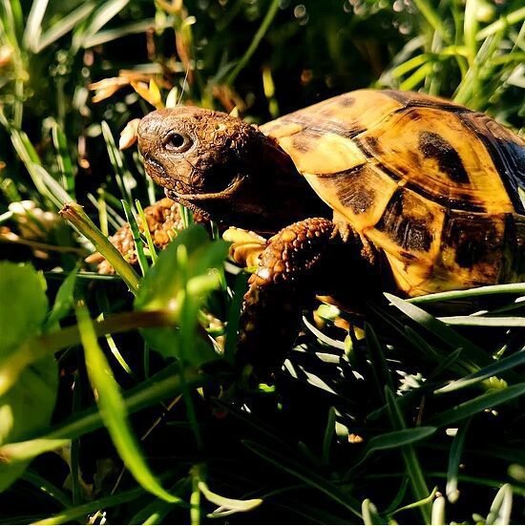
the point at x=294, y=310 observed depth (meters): 0.27
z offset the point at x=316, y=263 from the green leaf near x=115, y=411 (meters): 0.09
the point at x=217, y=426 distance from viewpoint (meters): 0.25
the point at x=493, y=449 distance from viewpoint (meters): 0.25
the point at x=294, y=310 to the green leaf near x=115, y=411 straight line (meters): 0.10
